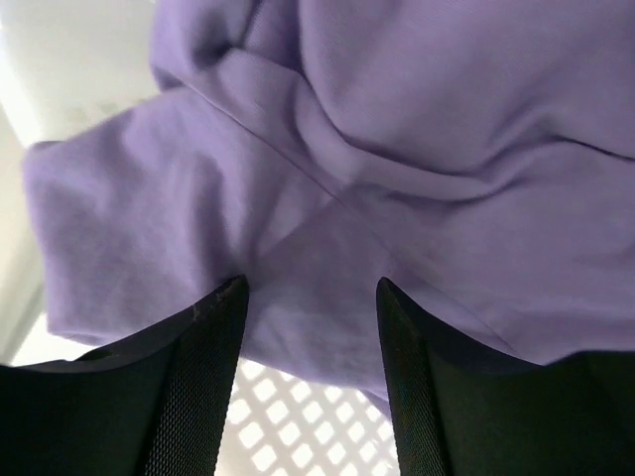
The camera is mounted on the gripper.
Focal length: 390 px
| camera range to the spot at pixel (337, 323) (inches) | 6 |
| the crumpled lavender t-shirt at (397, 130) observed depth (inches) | 5 |
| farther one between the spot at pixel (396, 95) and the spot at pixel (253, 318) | spot at pixel (253, 318) |
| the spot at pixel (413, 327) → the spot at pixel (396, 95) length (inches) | 3 |
